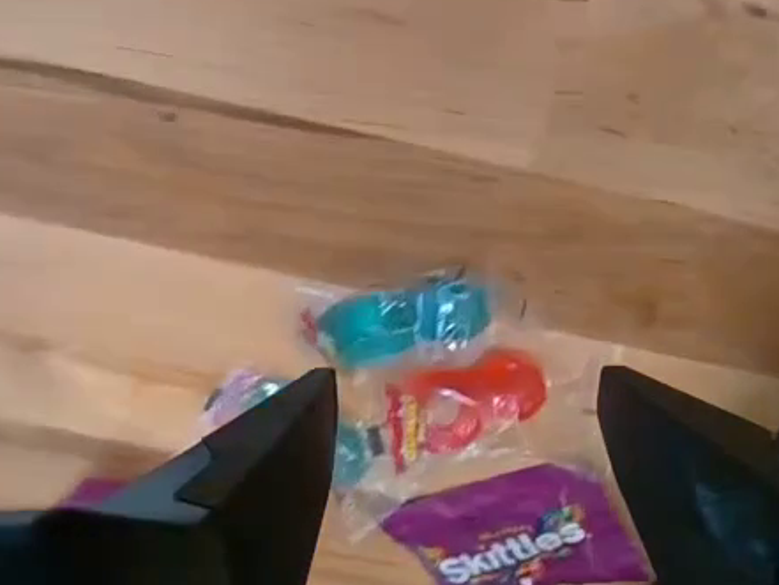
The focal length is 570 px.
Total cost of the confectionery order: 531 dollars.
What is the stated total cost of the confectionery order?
531 dollars
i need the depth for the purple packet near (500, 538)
I'd estimate 208 mm.
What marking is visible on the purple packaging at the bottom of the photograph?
The purple packaging bears the word "Skittles" in white lettering.
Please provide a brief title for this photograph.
Wrapped Sweets Near a Gripper
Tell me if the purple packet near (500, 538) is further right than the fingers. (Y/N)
Y.
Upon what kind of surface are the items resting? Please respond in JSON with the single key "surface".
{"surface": "wood"}
